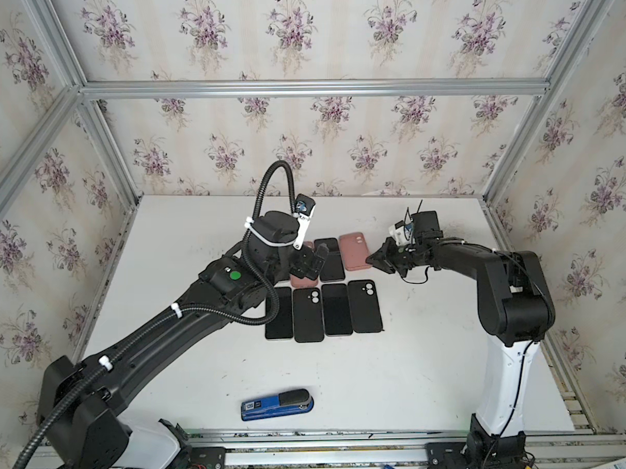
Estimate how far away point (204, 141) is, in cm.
114.6
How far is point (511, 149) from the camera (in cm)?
114.1
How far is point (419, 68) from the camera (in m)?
0.989
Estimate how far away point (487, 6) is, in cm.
88.0
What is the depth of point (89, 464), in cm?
41.1
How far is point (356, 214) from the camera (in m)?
1.218
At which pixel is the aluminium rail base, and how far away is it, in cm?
(272, 455), 76.2 cm
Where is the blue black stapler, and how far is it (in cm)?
(288, 401), 78.3 cm
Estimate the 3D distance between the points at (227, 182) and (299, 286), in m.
0.449
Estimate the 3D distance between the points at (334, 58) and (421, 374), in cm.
80.9
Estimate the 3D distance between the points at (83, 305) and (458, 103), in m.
1.164
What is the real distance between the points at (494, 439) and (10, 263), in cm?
96.5
